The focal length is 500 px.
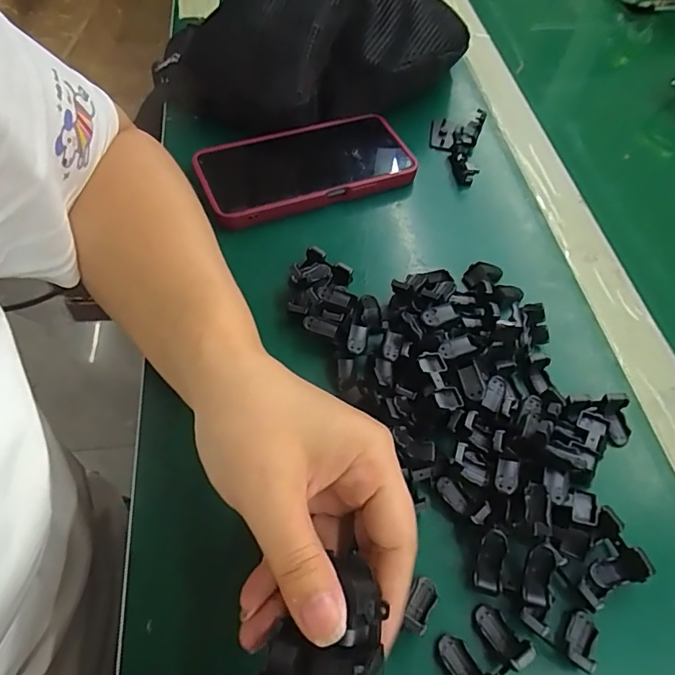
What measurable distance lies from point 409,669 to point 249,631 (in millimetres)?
80

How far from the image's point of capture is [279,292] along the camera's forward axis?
339mm

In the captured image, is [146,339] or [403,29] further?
[403,29]

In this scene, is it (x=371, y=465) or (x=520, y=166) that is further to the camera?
(x=520, y=166)

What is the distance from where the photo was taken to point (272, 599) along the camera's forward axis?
0.205 metres

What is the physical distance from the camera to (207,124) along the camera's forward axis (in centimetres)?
43.8

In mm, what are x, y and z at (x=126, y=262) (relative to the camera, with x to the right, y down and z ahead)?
(-116, -41, 274)

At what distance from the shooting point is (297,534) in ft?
0.580

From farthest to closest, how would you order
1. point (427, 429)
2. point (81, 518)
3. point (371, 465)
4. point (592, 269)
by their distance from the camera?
point (592, 269) → point (81, 518) → point (427, 429) → point (371, 465)

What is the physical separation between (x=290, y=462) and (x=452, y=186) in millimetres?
317

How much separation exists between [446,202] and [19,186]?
0.302 metres

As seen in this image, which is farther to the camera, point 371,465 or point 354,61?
point 354,61

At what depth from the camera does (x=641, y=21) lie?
604 mm

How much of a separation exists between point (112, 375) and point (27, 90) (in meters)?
0.936

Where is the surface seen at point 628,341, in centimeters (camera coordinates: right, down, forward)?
(19.3, 0.2, 33.4)

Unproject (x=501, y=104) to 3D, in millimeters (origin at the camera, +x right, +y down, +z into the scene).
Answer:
(162, -230, 494)

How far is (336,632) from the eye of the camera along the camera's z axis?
0.166 m

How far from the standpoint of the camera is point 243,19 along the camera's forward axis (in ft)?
1.407

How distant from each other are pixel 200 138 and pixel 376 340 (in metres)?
0.257

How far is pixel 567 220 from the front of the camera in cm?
39.9

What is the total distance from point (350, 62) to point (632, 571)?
400 mm

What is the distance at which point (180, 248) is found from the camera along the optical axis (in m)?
0.259

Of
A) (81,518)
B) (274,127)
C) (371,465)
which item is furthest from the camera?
(274,127)
